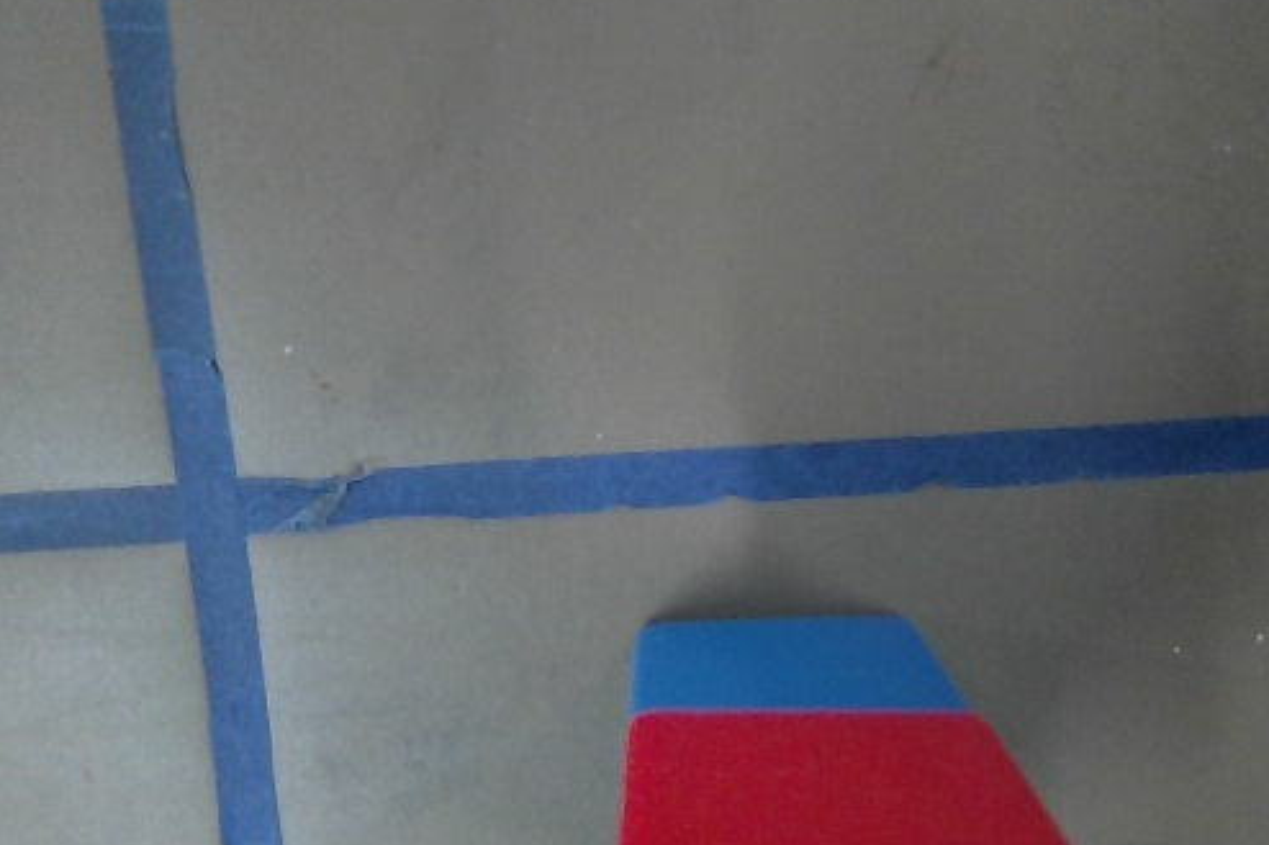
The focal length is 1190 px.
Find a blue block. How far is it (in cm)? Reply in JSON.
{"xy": [807, 661], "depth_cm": 19.1}
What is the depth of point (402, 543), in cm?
20.4
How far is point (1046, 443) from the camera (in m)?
0.208
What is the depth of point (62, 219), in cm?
19.0
